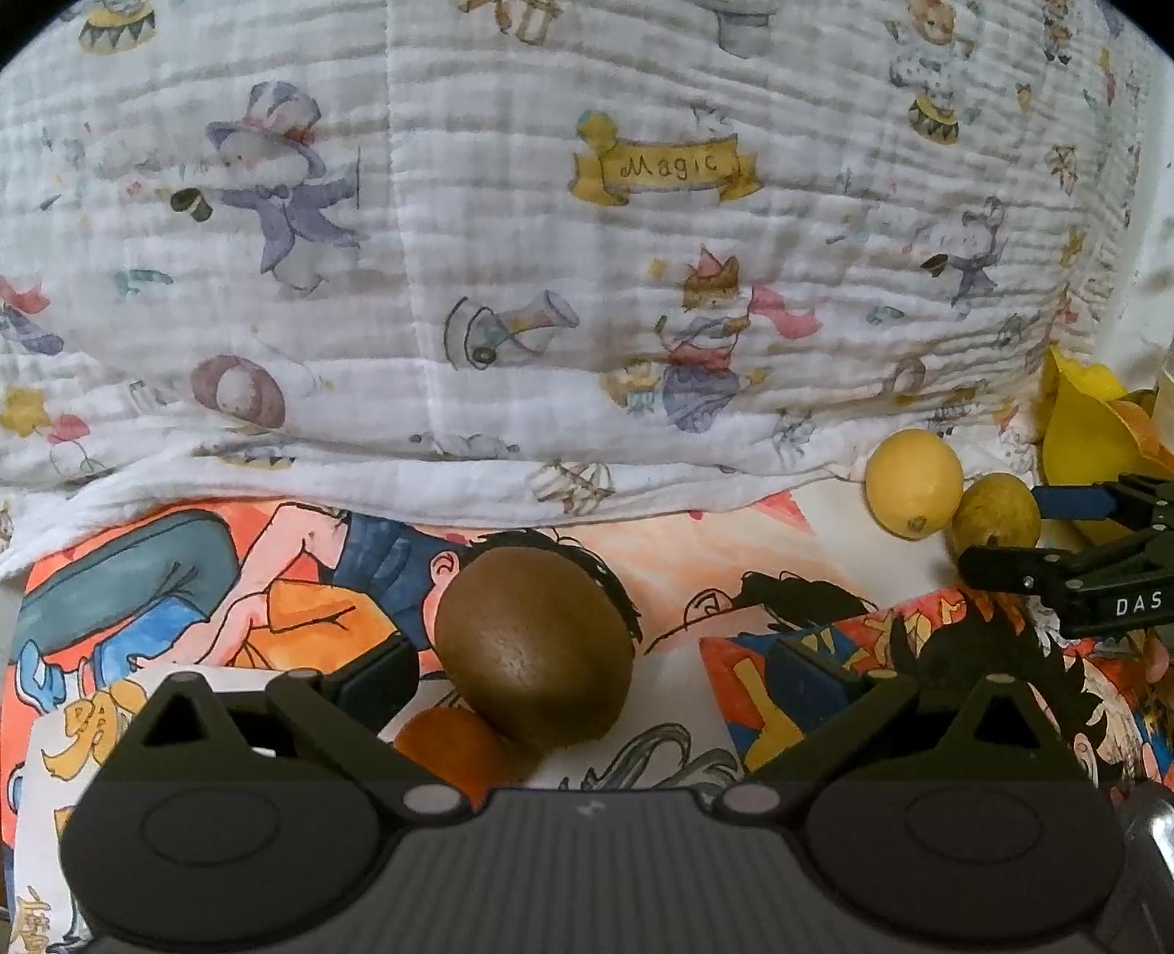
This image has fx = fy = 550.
### Can you tell how far the kiwi at pixel (534, 644) is from the camera?
(a) 7.6 cm
(b) 4.0 cm
(c) 14.3 cm
(d) 27.2 cm
c

### the kiwi at pixel (534, 644) how wide
(a) 3.1 cm
(b) 13.2 cm
(c) 1.5 cm
(d) 6.4 cm
d

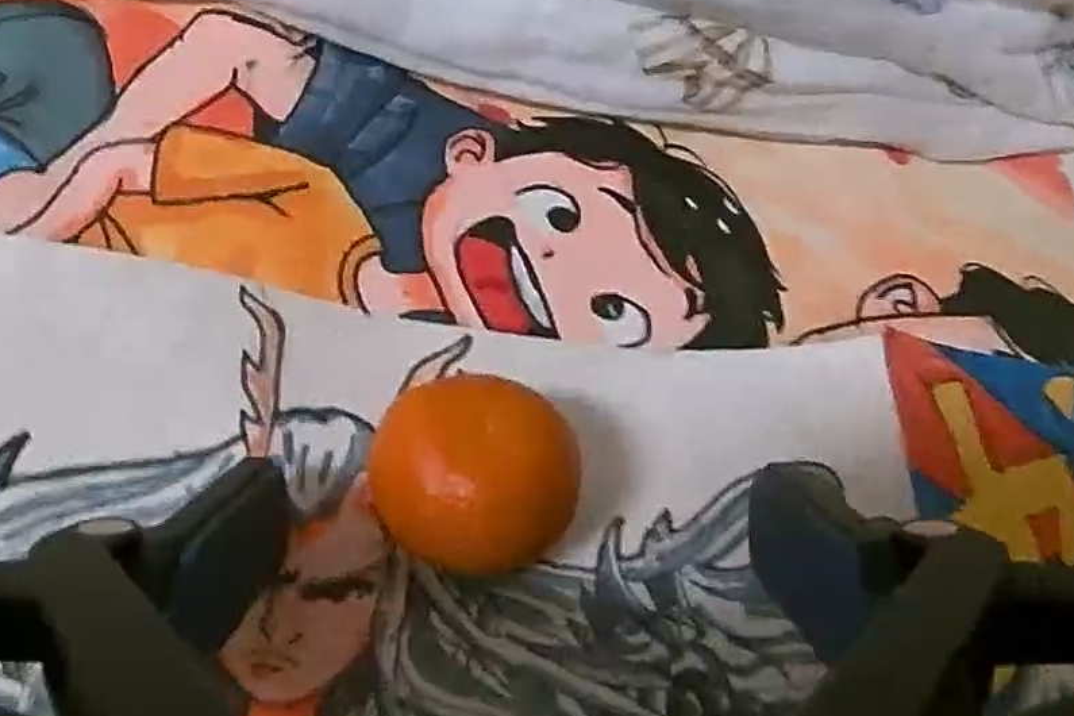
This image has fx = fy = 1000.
### Can you tell how far the small orange tangerine at pixel (474, 472) is from the camera?
(a) 3.5 cm
(b) 15.0 cm
(c) 7.2 cm
b

### the small orange tangerine at pixel (474, 472) how wide
(a) 6.9 cm
(b) 3.3 cm
b

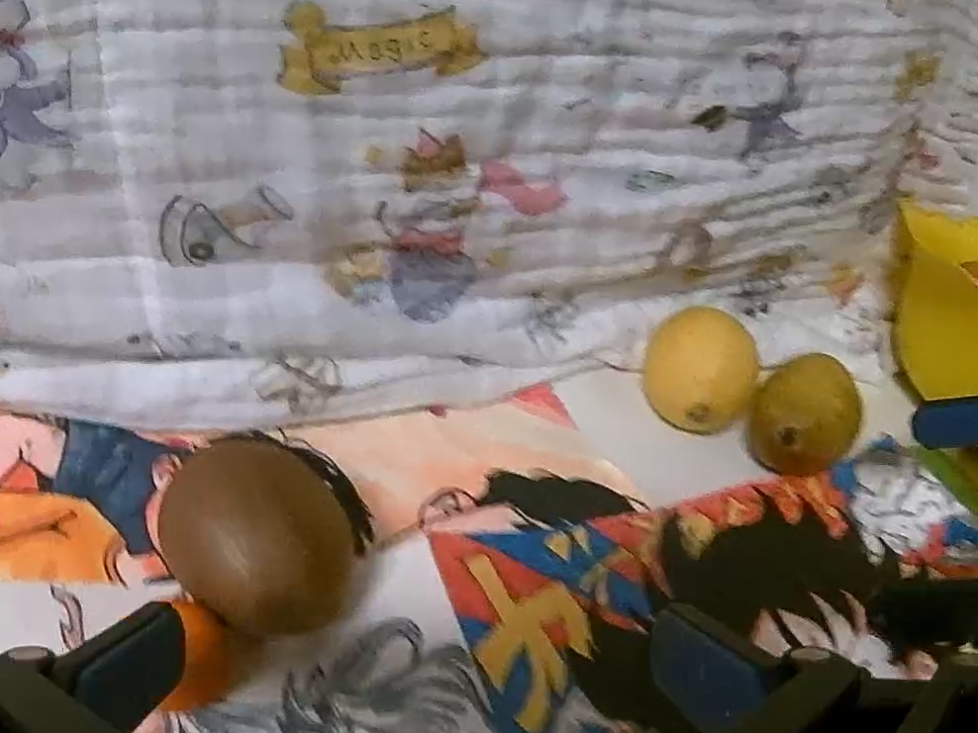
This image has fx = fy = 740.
### Can you tell how far the yellow bowl at pixel (947, 330) is from the camera?
(a) 19.4 cm
(b) 33.6 cm
b

### the brown kiwi at pixel (254, 533) how wide
(a) 1.6 cm
(b) 6.5 cm
(c) 2.5 cm
(d) 4.0 cm
b

